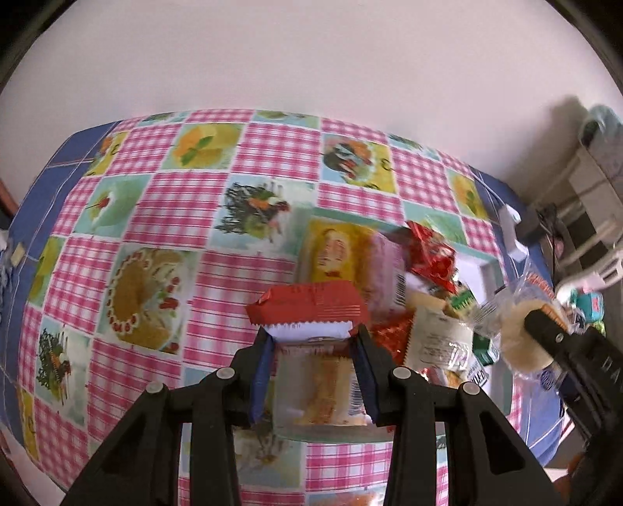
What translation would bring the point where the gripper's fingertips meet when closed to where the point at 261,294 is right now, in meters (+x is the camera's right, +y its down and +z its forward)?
(-0.049, -0.008, 0.103)

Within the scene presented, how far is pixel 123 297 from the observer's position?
20.4 centimetres

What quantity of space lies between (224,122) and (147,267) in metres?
0.275

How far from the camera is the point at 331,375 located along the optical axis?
17.2 centimetres

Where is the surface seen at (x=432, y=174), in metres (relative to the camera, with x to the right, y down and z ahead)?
(0.221, -0.169, 0.370)

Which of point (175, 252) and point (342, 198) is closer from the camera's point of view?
point (175, 252)

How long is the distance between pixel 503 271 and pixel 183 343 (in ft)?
1.524

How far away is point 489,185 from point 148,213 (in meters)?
0.657

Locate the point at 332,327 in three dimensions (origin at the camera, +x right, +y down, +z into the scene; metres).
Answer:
(0.009, 0.025, 0.098)

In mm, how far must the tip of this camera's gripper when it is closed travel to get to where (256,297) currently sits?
114

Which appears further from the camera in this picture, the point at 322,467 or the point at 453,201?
the point at 453,201

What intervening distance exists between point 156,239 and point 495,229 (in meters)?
0.545

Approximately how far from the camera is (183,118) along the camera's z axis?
0.331 metres

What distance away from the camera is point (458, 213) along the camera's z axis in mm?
342

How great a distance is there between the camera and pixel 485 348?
208 millimetres

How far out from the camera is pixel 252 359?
0.277ft

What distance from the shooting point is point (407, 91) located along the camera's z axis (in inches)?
12.30

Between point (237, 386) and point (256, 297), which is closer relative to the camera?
point (237, 386)

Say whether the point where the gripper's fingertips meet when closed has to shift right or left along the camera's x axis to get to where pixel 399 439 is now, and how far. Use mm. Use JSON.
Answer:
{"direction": "right", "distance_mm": 24}

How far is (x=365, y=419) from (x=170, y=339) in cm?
19.4

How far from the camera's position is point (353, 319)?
0.099m

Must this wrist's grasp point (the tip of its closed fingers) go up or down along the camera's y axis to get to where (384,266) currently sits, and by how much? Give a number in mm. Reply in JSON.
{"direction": "up", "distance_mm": 36}

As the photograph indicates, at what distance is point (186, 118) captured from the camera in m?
0.332

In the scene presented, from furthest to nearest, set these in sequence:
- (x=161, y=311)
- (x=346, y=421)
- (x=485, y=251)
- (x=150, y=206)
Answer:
(x=485, y=251) > (x=150, y=206) > (x=161, y=311) > (x=346, y=421)

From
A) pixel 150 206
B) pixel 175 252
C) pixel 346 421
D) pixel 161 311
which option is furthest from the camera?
pixel 150 206

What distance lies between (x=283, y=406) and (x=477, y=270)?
0.315 meters

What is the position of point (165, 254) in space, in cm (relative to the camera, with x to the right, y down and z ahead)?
(-16.2, -1.5, 23.4)
